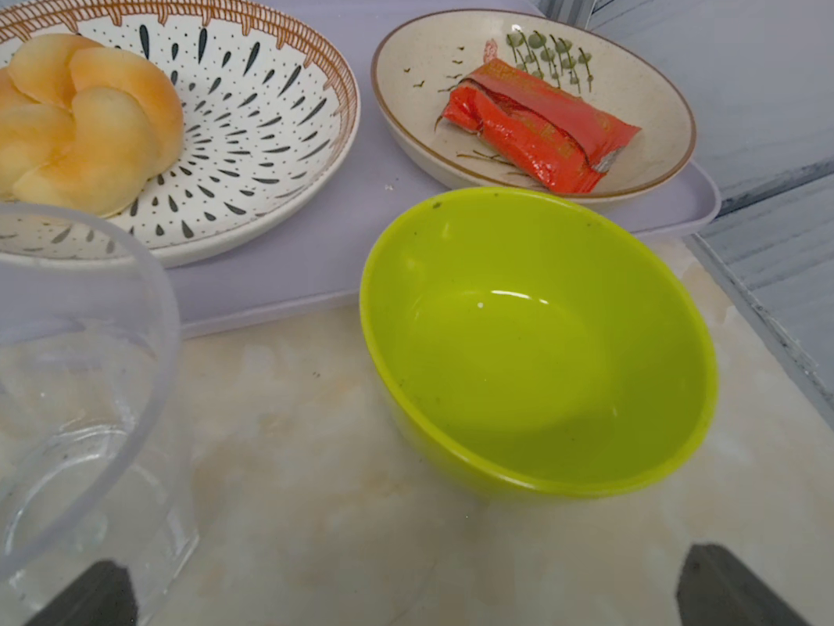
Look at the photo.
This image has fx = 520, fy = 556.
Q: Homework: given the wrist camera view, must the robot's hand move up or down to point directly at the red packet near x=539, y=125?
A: up
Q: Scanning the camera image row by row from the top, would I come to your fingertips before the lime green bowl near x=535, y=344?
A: no
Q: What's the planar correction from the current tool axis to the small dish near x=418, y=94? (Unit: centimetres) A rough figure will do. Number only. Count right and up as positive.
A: [+2, +4]
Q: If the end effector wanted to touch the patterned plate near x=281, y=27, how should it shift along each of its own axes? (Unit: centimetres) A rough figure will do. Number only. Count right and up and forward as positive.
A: [-6, +7, +25]
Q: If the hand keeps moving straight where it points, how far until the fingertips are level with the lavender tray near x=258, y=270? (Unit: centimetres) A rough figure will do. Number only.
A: 13
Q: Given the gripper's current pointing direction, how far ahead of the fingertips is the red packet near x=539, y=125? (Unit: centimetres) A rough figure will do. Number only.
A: 21
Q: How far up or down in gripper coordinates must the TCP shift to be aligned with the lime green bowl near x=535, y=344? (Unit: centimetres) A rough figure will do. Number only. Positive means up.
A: -3
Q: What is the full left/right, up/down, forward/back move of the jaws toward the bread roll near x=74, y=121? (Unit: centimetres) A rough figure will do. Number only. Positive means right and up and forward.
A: [-13, +4, +16]
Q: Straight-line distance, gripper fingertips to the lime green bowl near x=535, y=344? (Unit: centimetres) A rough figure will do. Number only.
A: 13
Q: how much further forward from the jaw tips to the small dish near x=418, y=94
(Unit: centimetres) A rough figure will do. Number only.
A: 26
